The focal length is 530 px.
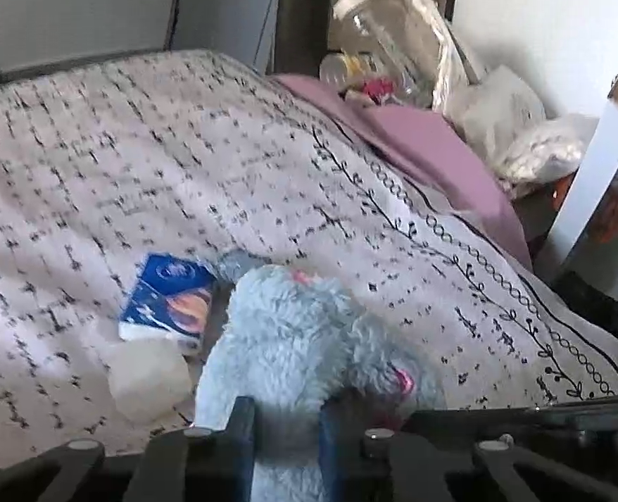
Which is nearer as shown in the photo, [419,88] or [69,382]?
[69,382]

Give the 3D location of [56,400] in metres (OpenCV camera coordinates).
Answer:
(-0.140, 0.082, 0.260)

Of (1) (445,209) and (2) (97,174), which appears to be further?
(1) (445,209)

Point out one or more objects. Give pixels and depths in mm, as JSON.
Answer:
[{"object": "grey plush toy", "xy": [297, 336], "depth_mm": 153}, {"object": "blue tissue pack", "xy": [170, 305], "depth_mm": 319}, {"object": "patterned bedspread", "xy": [15, 210], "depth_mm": 375}]

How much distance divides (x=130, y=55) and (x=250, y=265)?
148.3cm

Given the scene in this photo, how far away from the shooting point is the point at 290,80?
0.694 meters

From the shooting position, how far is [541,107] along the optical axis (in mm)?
791

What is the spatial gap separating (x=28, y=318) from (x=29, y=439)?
0.093 metres

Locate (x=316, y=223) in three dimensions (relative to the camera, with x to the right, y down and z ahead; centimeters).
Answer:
(0.6, -2.4, 45.6)

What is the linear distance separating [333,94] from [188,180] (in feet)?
0.913

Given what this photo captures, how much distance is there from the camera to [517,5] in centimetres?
84.1

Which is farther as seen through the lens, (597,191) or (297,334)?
(597,191)

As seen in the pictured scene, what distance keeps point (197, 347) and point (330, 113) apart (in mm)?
405

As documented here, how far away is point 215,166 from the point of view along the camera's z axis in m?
0.478

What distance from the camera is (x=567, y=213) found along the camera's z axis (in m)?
0.593

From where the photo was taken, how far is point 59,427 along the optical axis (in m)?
0.247

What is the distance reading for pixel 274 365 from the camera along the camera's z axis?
5.94 inches

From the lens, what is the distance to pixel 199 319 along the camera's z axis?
0.318 m
